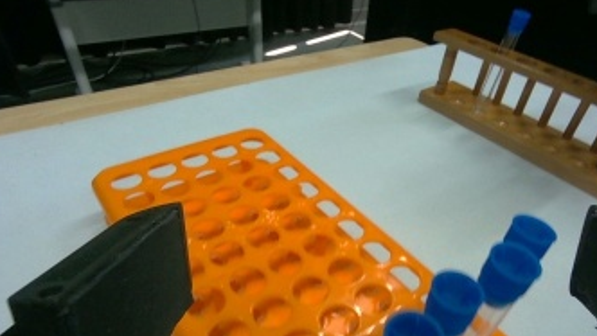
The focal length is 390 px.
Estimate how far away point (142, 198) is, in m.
0.240
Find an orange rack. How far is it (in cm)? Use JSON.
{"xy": [304, 277], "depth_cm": 20.1}
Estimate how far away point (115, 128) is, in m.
0.375
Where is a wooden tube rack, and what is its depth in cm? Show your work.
Location: (596, 171)
Endpoints: (524, 156), (557, 69)
Apparent span = √((557 − 524)² + (156 − 69)²) = 93 px
Real span ≈ 8.8 cm
Distance from the camera = focal length × real span / apparent span = 390 × 8.8 / 93 = 36.9 cm
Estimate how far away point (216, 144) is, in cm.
28.7
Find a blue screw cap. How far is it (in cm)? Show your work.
Location: (511, 270)
Endpoints: (490, 258), (524, 292)
Apparent span = √((524 − 490)² + (292 − 258)²) = 48 px
Real span ≈ 1.5 cm
Distance from the camera = focal length × real span / apparent span = 390 × 1.5 / 48 = 12.2 cm
